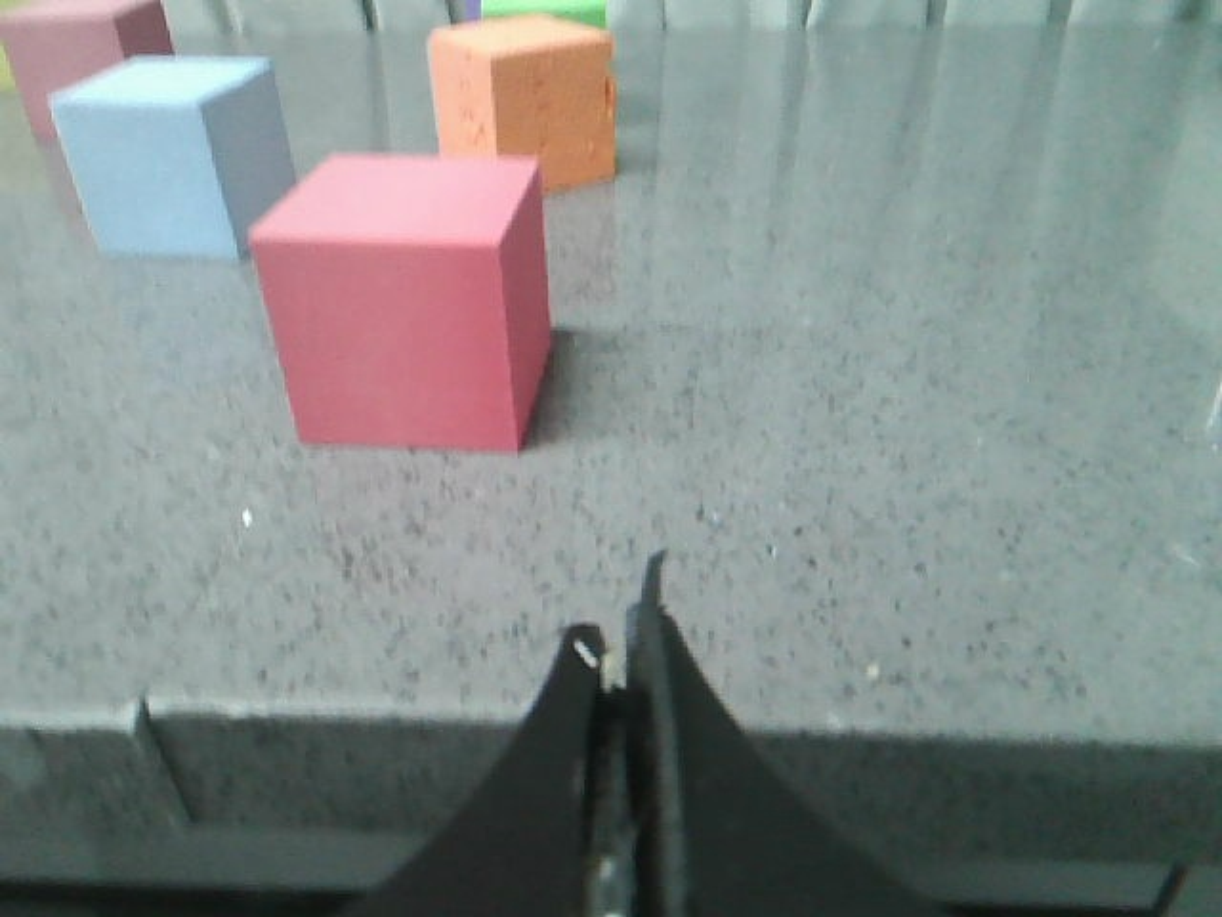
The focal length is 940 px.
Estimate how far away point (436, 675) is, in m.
0.192
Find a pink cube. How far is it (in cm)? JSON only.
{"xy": [401, 266], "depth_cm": 22.9}
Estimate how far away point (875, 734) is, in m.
0.178
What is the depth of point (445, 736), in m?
0.186
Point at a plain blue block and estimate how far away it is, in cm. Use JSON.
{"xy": [176, 144], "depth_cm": 34.9}
